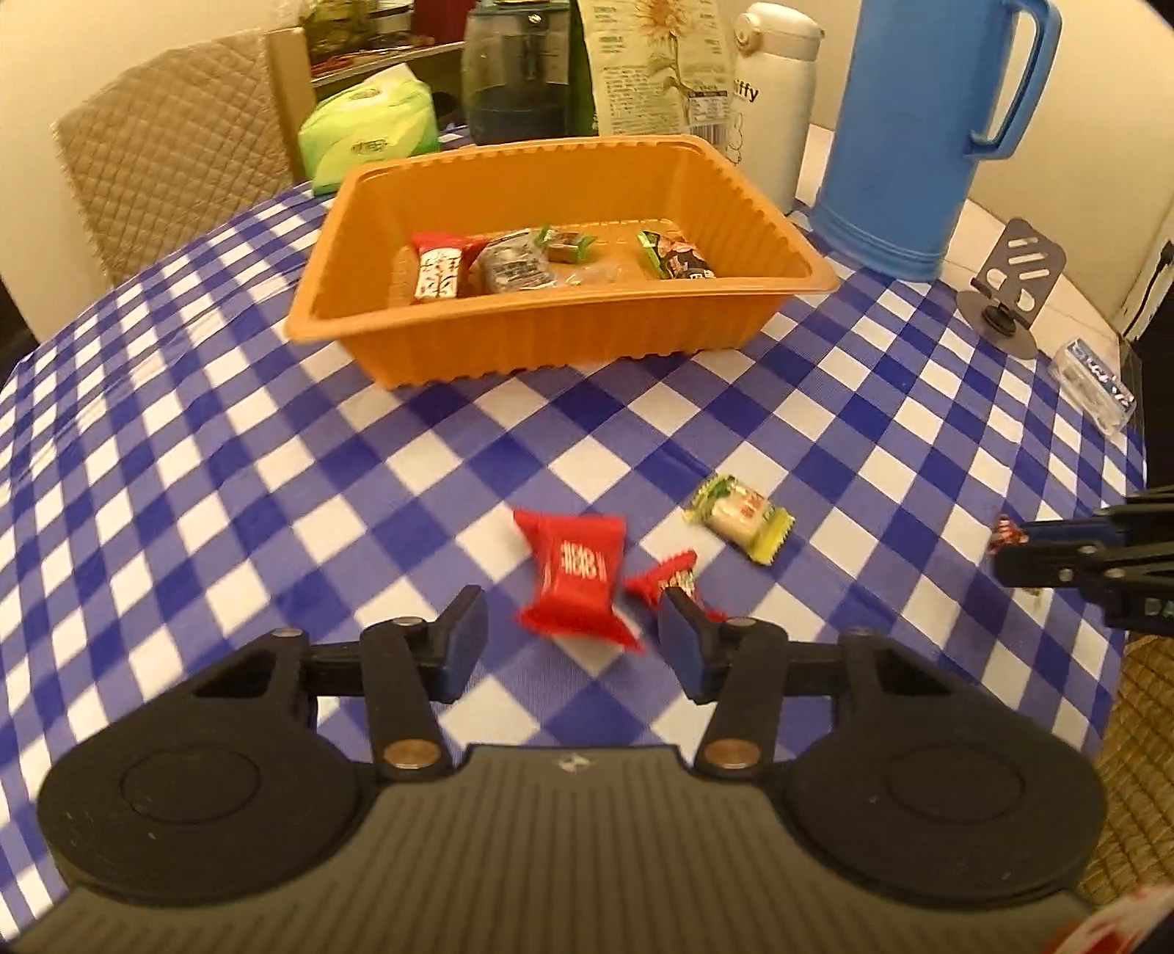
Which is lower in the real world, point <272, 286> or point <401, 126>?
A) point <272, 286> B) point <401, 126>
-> A
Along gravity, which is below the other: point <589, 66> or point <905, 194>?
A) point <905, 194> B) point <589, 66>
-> A
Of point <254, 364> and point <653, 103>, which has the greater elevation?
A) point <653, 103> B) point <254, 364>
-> A
